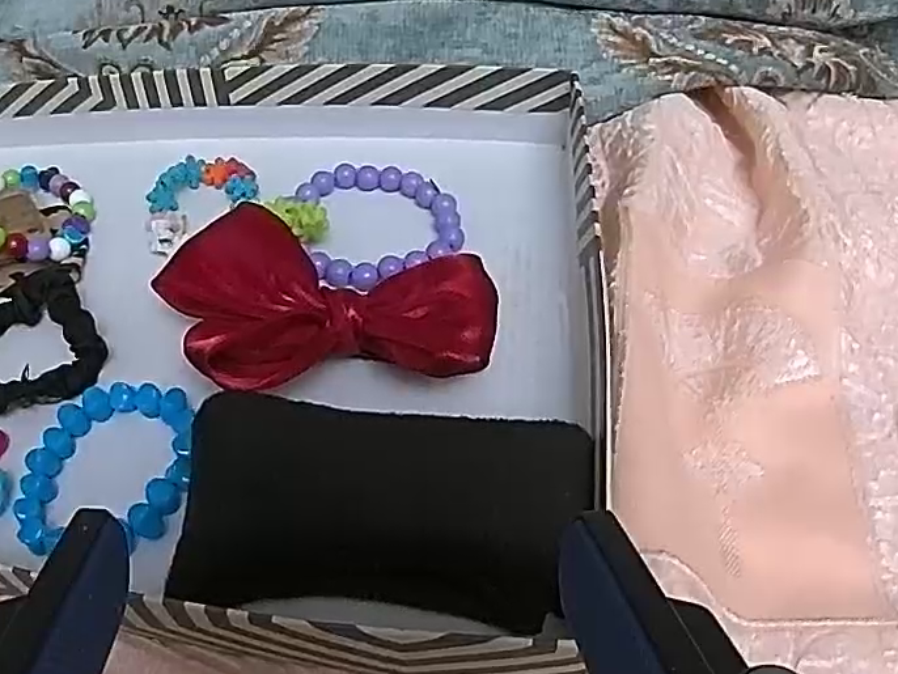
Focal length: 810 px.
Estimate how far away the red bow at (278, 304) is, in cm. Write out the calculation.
Actual size: about 11.0 cm
Opposite edges: (156, 275), (488, 356)
Size in the image = sqrt((488 - 156)^2 + (356 - 275)^2) = 342 px
Distance from the camera = focal length * actual size / size in the image = 810 * 11.0 / 342 = 26.1 cm
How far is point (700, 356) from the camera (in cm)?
24.4
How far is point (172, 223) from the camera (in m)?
0.315
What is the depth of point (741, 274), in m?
0.264
